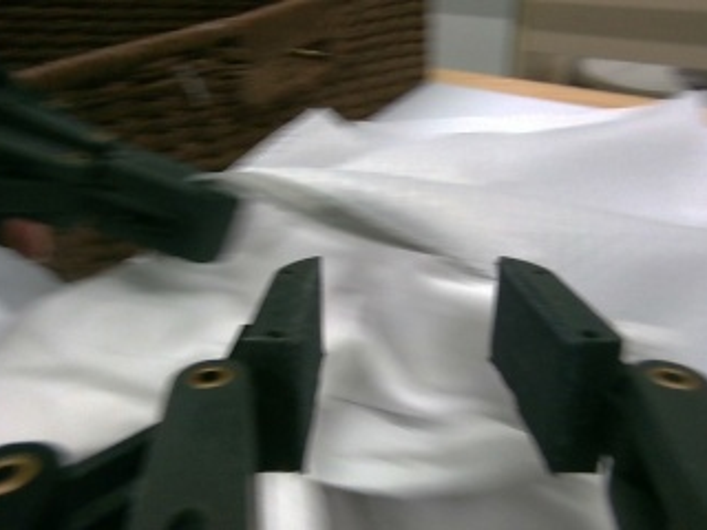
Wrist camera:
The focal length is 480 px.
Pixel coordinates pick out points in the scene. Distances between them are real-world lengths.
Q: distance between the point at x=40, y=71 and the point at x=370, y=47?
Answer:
9.7 in
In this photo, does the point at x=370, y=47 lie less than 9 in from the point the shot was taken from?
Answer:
Nope
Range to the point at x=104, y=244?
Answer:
10.8 in
